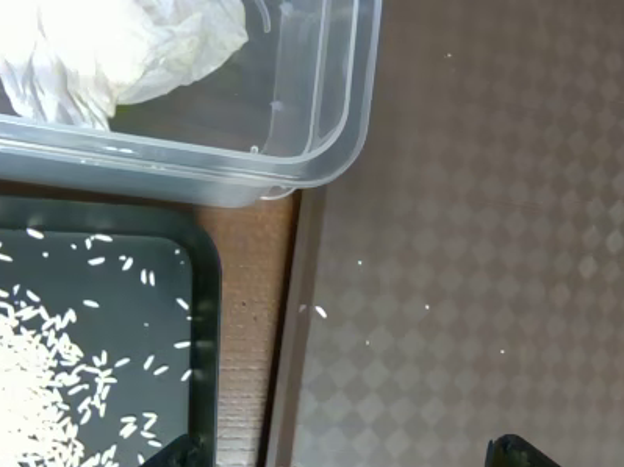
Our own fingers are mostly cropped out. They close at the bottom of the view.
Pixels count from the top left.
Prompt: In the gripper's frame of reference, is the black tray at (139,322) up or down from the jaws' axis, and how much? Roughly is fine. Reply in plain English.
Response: The gripper should go 4 centimetres down.

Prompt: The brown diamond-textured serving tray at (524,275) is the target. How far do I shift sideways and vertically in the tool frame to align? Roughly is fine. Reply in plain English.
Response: Go 10 centimetres right and 5 centimetres down.

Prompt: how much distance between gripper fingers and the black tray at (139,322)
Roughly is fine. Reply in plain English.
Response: 16 centimetres from the fingertips.

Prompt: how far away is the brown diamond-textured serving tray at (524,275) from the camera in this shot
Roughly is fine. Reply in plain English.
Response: Its depth is about 28 centimetres.

